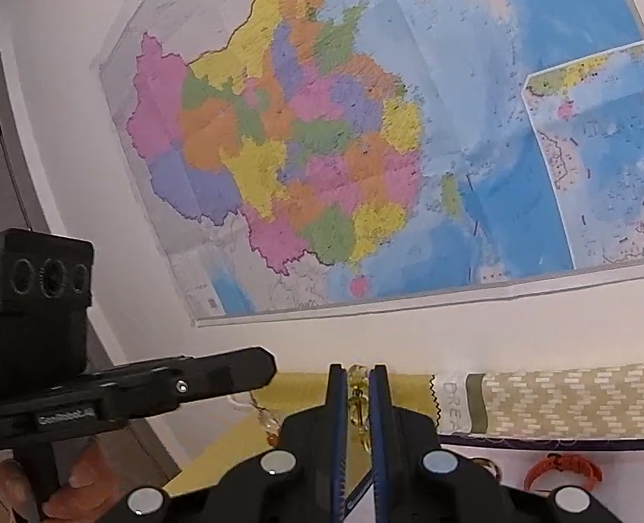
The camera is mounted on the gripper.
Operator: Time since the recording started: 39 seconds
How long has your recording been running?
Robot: The recording has been running for 39 seconds.
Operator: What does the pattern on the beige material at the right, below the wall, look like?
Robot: It has a woven-looking pattern of small pale blocks on a beige background.
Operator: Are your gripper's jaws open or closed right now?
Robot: Nearly closed
Operator: The glossy paper map @ (385,86) vs the spot at pixel (312,100): is the first one nearer the camera?
Robot: Yes.
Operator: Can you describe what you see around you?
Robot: A large colorful map hangs on a pale wall, above a surface with yellow and patterned materials and a few small ring-shaped items. My dark gripper is in the foreground, and a hand is partly visible at the lower left beside a black device.
Operator: How far do you reckon the spot at pixel (453,229) is from the spot at pixel (432,478) (centimetres)? Tell me briefly.
Robot: Around 40 cm.
